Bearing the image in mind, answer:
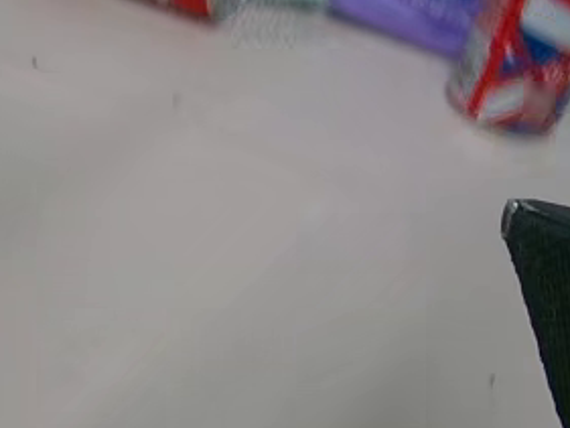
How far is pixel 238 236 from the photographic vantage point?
0.299 m

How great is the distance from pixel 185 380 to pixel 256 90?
17.1 cm

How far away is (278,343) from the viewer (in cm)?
26.4

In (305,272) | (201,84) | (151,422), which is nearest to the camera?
(151,422)

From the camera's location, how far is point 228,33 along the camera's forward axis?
0.412m

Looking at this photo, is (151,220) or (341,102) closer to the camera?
(151,220)

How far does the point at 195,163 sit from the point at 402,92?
4.92 inches

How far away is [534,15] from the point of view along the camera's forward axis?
0.351m

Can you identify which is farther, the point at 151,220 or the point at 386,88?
the point at 386,88

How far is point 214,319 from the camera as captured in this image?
266 millimetres

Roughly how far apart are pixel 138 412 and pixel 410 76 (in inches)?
9.57

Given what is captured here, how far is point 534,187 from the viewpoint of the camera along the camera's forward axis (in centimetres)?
36.1

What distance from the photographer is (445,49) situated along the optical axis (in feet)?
1.398

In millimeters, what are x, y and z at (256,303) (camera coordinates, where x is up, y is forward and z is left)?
(-30, 276, 10)

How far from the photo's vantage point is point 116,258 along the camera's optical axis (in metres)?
0.277

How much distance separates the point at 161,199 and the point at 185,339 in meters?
0.068

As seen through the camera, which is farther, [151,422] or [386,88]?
[386,88]

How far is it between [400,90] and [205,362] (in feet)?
0.652

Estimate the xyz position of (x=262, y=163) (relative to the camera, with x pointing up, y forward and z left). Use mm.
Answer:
(21, 337, 10)

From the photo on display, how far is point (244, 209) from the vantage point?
31.1 centimetres

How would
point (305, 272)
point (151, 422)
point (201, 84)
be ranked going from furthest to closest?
point (201, 84), point (305, 272), point (151, 422)

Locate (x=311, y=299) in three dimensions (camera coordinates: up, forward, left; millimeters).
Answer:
(-29, 283, -8)

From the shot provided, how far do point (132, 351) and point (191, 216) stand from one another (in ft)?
0.226
